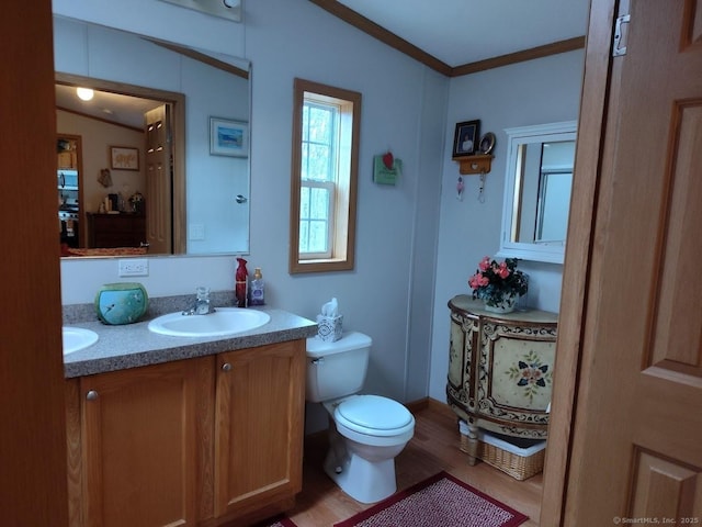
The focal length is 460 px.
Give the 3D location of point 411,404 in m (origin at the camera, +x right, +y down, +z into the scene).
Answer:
(0.43, 0.98, 3.24)

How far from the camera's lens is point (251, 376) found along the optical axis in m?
1.90

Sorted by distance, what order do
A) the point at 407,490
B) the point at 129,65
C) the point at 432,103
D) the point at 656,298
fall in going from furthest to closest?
the point at 432,103 > the point at 407,490 > the point at 129,65 > the point at 656,298

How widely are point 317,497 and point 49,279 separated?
6.89 ft

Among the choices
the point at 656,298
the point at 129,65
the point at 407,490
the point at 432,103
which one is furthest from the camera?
the point at 432,103

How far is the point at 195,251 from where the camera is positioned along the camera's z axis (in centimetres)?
221

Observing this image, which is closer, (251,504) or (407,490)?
(251,504)

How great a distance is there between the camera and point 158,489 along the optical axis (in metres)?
1.73

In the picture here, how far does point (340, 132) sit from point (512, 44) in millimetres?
1088

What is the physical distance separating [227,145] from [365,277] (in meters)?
1.14

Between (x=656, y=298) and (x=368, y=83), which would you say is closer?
(x=656, y=298)

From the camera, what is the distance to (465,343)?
2588 mm

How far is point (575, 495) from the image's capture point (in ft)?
3.91

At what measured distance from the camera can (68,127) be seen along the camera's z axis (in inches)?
73.4

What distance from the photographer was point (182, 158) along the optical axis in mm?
2158

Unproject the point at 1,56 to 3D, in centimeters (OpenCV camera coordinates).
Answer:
(-37, -22, 49)

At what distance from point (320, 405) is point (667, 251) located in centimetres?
209

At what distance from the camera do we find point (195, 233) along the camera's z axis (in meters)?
2.21

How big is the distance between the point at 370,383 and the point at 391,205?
3.75ft

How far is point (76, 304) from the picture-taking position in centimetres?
191

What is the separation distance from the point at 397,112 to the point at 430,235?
33.3 inches

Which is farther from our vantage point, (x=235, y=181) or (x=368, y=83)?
(x=368, y=83)

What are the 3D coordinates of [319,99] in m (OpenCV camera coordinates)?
(-0.18, -0.92, 2.60)
